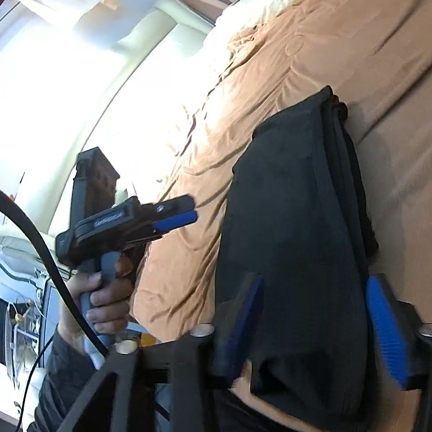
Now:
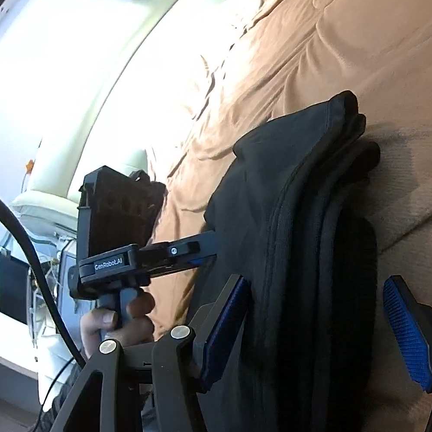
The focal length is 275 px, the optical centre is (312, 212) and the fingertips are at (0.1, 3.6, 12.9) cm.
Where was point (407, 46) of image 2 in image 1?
[353, 68]
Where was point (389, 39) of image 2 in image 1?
[344, 65]
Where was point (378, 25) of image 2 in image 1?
[335, 60]
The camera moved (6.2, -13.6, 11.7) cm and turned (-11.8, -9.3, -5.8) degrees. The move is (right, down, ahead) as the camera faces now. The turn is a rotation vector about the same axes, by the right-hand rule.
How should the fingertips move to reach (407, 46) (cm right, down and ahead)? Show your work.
In image 1: (353, 68)
Lens distortion: too large to triangulate
Depth by eye ≈ 16.4 cm
Right of the camera ≈ 6.9 cm
Down from the camera ≈ -12.0 cm
Offset = (right, down, depth) - fingertips = (6.9, -12.0, 16.4) - (0.1, 3.6, 12.9) = (6.8, -15.6, 3.5) cm
Between the fingers? no
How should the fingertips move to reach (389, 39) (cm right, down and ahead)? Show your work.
In image 1: (344, 65)
Lens distortion: significant, but it mostly cancels in the depth
Without the rotation = (344, 65) rotated by (11.8, 9.3, 5.8) degrees = (420, -19)
Disparity in y = -19 - 39 = -58 px
Pixels from centre = -19 - 212 = -231 px
Depth = (focal length * move down - pixels from centre * move ahead) / disparity = (275 * (-13.6) - (-231) * 11.7) / (-58) = (-3740 - (-2702.7)) / (-58) = -1037.3 / (-58) = 17.9 cm
Right of the camera ≈ 6.1 cm
Down from the camera ≈ -13.7 cm
Offset = (right, down, depth) - fingertips = (6.1, -13.7, 17.9) - (0.1, 3.6, 12.9) = (6.0, -17.3, 5.0) cm
Between the fingers? no
